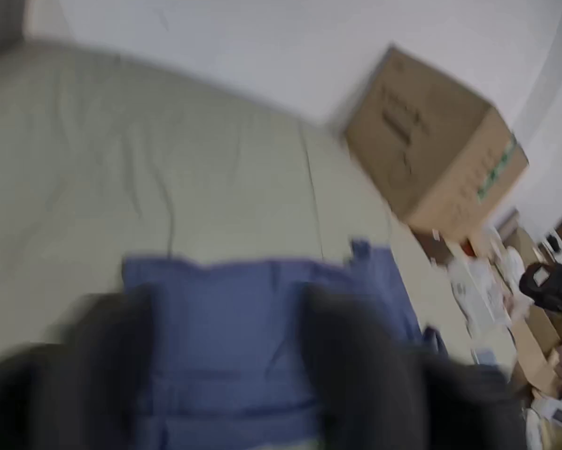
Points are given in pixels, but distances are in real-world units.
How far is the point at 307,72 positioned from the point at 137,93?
71.9 cm

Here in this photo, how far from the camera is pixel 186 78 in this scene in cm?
85.0

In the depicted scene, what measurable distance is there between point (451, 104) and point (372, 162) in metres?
0.403

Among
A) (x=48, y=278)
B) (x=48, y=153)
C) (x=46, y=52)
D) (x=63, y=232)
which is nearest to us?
(x=48, y=278)

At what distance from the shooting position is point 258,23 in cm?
81.1

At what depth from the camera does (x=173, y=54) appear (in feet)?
2.683

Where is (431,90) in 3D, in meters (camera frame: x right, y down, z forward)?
(0.579, -0.452, 0.812)

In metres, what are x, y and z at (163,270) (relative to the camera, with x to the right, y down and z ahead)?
(-0.163, 0.070, 0.354)

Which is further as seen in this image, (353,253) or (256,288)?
(353,253)

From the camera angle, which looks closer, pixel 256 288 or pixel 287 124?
pixel 256 288

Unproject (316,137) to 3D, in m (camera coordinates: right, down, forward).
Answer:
(0.155, -0.351, 1.057)

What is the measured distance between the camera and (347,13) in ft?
2.763

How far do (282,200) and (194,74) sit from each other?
0.691 meters

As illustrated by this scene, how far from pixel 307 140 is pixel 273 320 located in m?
0.748

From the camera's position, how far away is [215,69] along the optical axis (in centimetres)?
91.0

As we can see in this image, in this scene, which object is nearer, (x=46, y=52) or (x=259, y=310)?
(x=259, y=310)

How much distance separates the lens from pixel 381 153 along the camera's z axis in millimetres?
1017

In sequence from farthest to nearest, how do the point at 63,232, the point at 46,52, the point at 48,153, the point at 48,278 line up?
1. the point at 46,52
2. the point at 48,153
3. the point at 63,232
4. the point at 48,278

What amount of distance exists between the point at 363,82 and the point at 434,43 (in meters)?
0.465

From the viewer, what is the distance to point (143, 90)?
642mm

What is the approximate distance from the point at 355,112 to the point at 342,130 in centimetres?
11.3

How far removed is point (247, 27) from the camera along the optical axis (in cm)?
81.3

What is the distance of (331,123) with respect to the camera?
1227 millimetres
